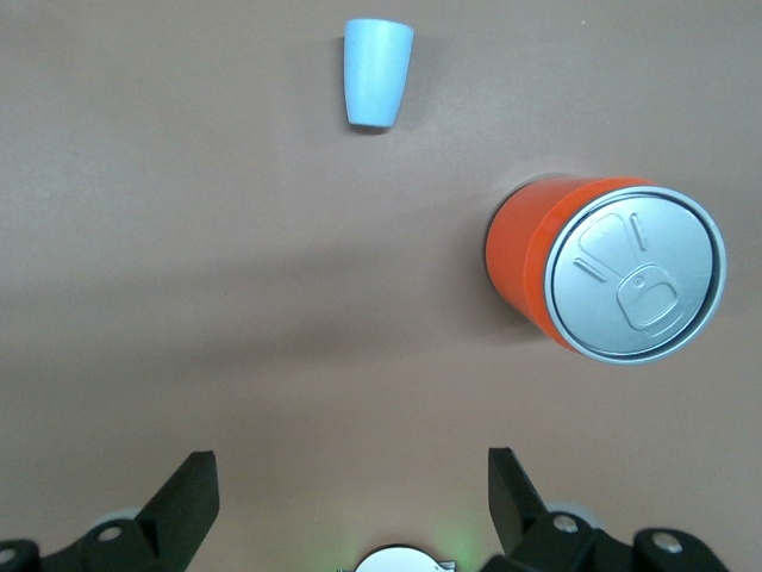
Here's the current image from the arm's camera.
| the light blue cup at x=376, y=44/the can at x=612, y=262 closer to camera | The can. |
| the can at x=612, y=262 measured length | 25 cm. |
| the can at x=612, y=262 width (real) | 17 cm. |
| d(the light blue cup at x=376, y=44, the can at x=612, y=262) | 33 cm. |
